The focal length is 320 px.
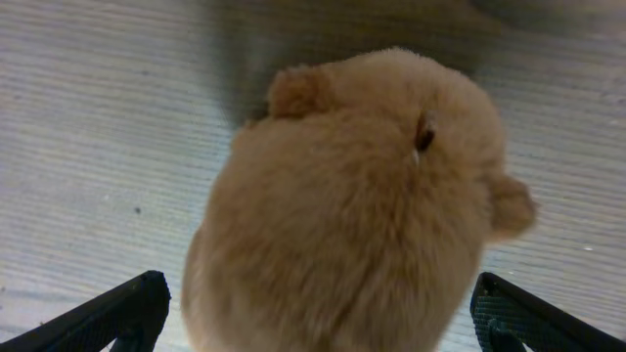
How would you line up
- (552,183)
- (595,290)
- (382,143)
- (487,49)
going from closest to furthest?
(382,143), (487,49), (552,183), (595,290)

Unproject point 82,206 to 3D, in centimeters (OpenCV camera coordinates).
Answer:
(-12.3, 1.6, 16.5)

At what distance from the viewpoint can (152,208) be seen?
0.160 m

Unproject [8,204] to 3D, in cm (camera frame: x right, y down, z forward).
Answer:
(-16.7, 1.5, 17.0)

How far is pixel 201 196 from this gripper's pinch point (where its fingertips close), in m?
0.082

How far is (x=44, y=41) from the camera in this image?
0.411ft

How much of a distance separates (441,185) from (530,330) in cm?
3.8

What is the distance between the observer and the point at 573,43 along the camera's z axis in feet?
0.345

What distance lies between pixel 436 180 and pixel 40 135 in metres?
0.175

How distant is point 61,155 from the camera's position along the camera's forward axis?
0.151 meters

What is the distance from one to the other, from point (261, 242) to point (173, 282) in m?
0.149

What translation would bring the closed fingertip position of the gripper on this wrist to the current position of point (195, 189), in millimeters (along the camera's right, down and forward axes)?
(-57, -28, 56)

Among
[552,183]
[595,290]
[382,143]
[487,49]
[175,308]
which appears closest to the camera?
[382,143]

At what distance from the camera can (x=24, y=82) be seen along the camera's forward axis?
13.5 cm

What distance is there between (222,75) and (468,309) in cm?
16.8

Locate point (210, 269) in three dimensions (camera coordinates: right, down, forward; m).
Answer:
(-0.022, 0.020, 0.067)

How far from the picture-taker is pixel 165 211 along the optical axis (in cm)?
16.0

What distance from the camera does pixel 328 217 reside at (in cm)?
6.2

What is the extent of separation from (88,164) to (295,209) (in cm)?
13.8

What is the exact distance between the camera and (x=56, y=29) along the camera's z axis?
0.123m

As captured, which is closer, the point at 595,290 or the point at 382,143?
the point at 382,143

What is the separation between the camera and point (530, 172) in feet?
0.421

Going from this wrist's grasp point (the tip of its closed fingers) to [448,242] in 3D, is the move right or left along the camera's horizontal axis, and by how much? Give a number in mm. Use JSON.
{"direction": "right", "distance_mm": 27}

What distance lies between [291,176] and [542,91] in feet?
0.339

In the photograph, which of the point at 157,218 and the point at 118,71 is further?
the point at 157,218

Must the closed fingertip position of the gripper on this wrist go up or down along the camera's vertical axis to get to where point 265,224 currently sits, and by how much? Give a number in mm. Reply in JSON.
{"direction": "up", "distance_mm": 24}

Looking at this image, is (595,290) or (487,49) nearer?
(487,49)
